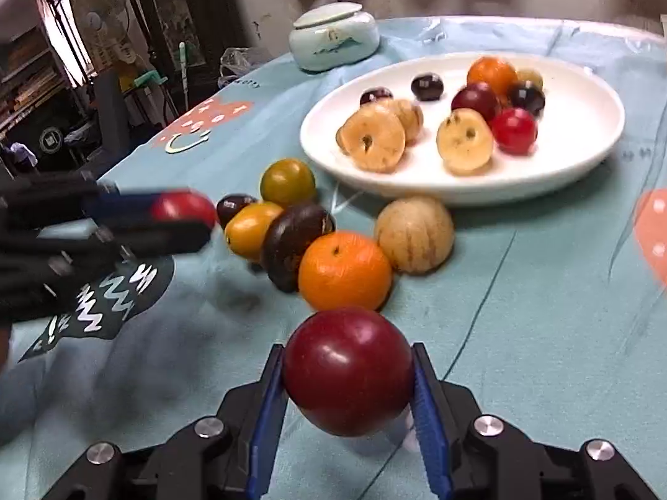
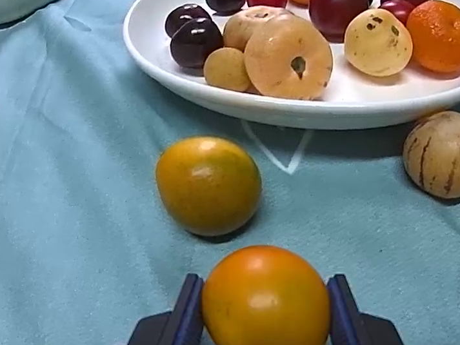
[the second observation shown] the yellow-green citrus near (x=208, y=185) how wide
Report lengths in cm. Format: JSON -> {"result_cm": 3.9}
